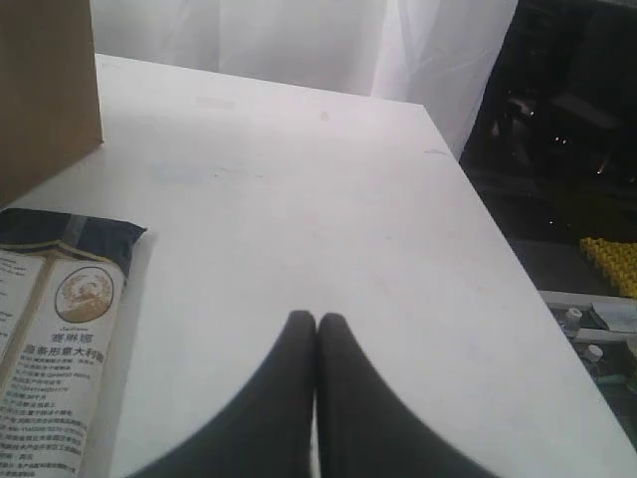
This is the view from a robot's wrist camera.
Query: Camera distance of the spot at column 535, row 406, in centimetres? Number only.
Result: 29.7
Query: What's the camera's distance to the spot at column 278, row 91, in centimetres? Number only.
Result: 65.7
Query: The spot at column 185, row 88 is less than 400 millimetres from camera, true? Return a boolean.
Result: False
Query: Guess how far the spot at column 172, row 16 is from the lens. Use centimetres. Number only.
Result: 70.4
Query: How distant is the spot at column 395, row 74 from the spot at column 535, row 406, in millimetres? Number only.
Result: 552
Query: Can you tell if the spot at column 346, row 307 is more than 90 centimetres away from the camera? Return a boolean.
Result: False
